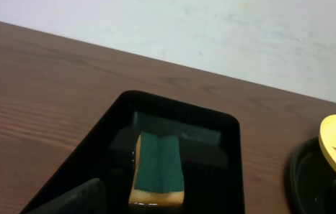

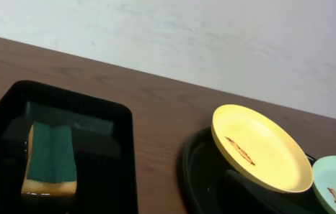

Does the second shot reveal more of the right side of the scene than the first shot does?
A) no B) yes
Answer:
B) yes
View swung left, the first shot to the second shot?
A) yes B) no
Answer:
B) no
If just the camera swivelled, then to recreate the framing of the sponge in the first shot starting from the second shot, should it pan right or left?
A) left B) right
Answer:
A) left
